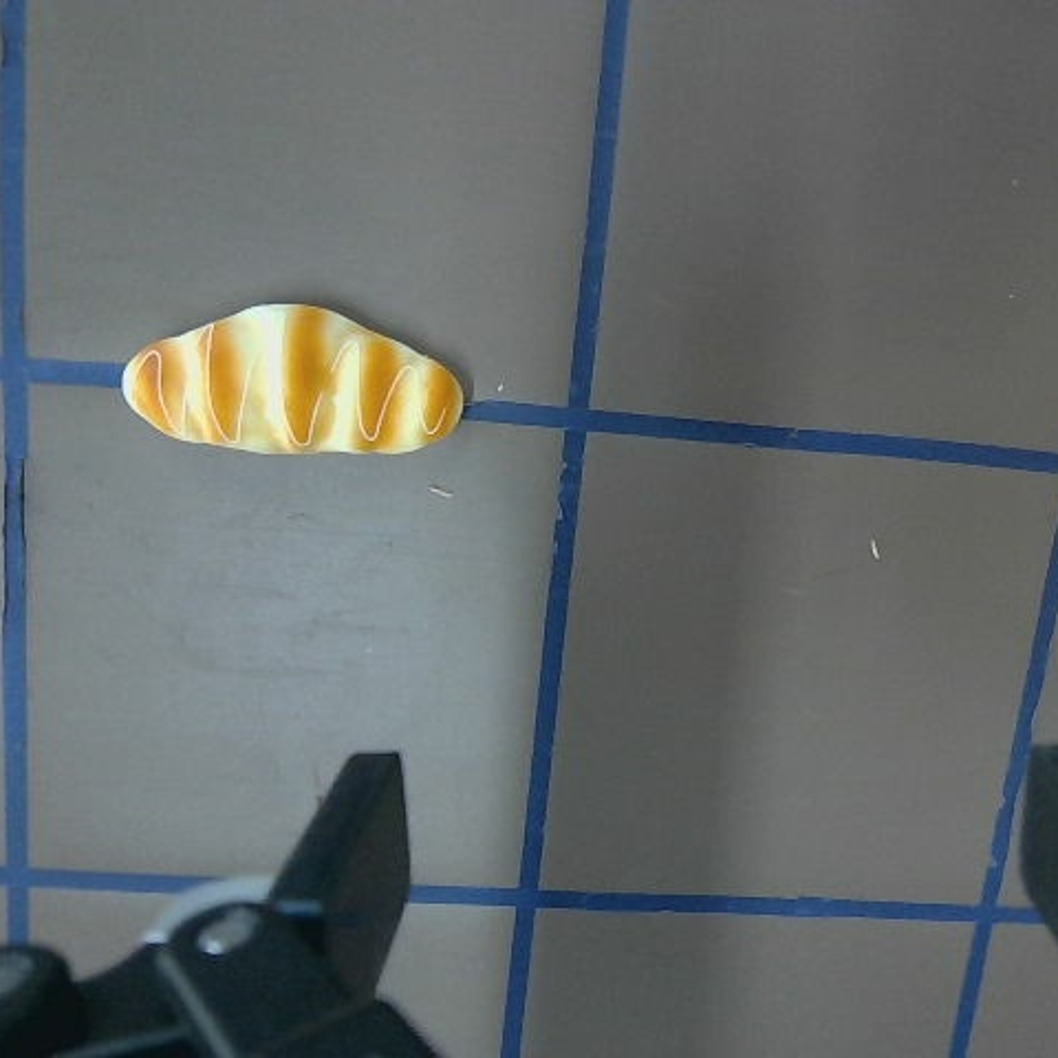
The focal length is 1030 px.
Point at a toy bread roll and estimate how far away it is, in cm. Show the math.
Position in the image: (294, 382)
Opposite edges: (122, 379), (457, 379)
Span in pixels = 457 - 122 = 335 px
True span ≈ 13.3 cm
Distance = focal length · true span / span in pixels = 1030 · 13.3 / 335 = 40.9 cm
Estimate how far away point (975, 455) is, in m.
0.48
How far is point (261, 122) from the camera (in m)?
0.42
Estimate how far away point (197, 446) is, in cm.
44.8
